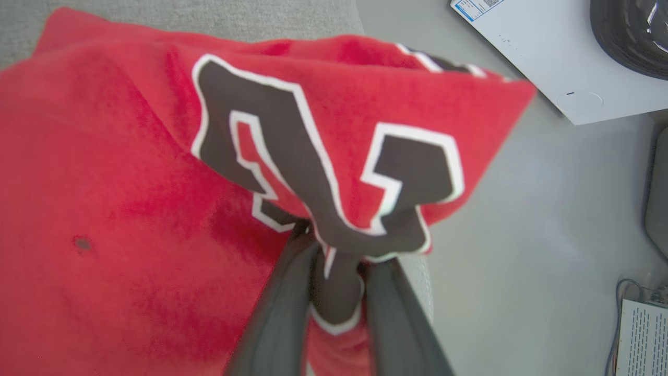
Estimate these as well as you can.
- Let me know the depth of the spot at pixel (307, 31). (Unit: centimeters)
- 15.7 centimeters
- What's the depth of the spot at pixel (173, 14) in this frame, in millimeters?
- 127 millimeters
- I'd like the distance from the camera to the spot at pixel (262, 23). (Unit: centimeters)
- 14.6 centimeters
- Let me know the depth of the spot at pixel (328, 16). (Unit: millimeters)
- 164 millimeters
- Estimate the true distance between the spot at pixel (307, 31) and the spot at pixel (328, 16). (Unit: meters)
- 0.020 meters
